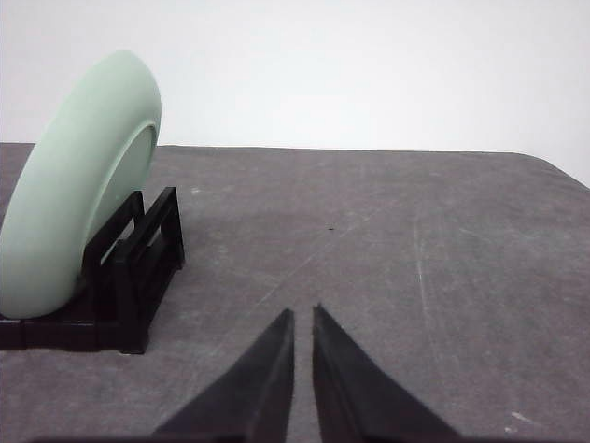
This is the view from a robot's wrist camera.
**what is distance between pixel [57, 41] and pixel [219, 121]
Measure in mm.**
262 mm

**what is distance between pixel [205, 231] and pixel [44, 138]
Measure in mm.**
245 mm

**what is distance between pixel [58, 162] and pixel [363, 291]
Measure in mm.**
251 mm

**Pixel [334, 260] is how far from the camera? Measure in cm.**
41.0 cm

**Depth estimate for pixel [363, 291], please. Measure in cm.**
36.8 cm

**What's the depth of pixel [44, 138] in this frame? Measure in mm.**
216 mm

